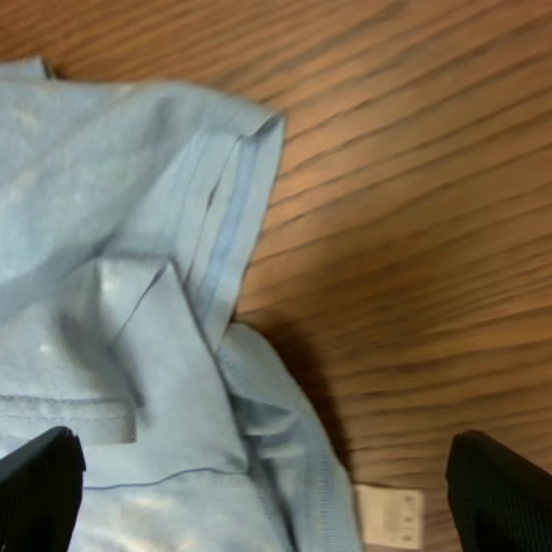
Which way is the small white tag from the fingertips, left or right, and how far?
right by 5.2 centimetres
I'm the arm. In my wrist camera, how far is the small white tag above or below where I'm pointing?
down by 10.3 centimetres
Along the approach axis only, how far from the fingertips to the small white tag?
around 7.3 centimetres
